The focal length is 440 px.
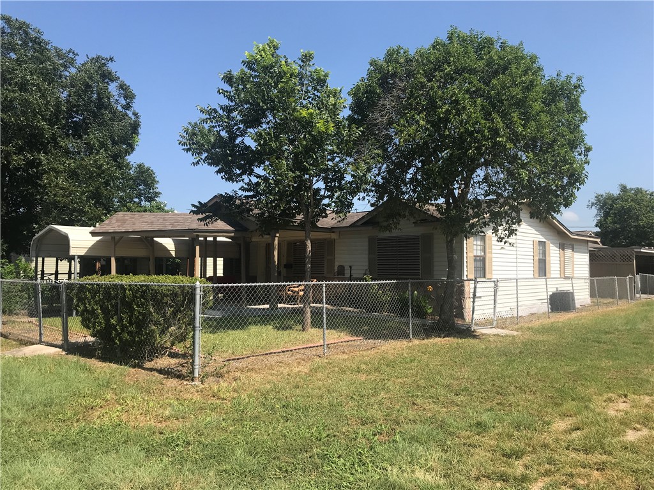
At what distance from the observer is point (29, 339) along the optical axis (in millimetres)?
8656

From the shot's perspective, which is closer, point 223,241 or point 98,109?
point 223,241

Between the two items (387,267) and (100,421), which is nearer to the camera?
(100,421)

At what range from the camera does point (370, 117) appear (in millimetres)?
10445

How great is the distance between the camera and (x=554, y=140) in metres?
9.16

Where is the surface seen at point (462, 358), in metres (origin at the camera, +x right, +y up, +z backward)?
(2.34, -1.97, -7.57)

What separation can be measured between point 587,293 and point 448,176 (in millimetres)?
13771

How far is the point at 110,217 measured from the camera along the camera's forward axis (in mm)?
15461

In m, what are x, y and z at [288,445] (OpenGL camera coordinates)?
(-0.34, -1.77, -3.88)

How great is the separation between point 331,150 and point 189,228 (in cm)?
603

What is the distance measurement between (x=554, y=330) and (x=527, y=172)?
459 centimetres

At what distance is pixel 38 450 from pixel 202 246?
44.2 ft

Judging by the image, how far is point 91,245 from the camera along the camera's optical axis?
1384 cm

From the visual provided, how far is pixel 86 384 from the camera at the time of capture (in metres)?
5.55

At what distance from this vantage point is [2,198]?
17.4 m

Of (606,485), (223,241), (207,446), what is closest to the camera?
(606,485)

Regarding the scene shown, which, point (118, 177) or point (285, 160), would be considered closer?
point (285, 160)

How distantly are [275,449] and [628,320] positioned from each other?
41.6 ft

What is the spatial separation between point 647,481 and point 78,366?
6810 mm

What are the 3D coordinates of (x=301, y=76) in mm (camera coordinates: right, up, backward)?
(-581, 3793, -9859)

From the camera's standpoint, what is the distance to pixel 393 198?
35.4ft

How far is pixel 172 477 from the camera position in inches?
130

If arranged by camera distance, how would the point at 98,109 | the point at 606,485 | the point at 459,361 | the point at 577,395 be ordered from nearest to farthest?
the point at 606,485, the point at 577,395, the point at 459,361, the point at 98,109
